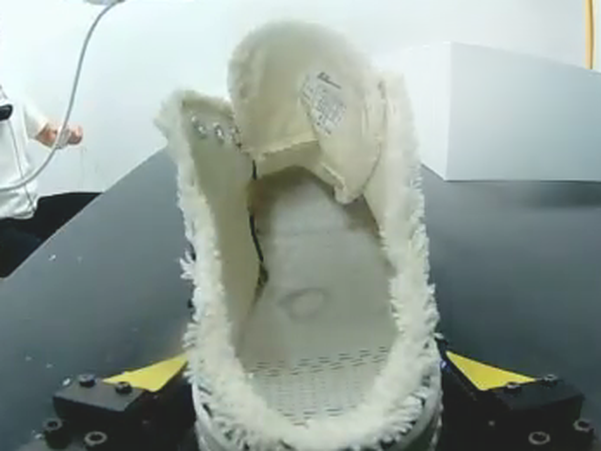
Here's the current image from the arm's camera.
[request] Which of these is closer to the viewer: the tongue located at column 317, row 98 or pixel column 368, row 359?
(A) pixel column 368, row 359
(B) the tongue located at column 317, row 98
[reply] A
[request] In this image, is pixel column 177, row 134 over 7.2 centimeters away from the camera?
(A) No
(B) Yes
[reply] B
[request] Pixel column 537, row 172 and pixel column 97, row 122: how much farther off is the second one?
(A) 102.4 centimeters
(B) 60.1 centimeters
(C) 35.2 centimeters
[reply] A
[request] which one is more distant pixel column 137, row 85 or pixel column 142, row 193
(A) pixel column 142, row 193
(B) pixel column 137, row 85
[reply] B
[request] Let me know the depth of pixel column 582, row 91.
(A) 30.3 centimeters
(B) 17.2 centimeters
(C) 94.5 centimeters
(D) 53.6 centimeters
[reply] A
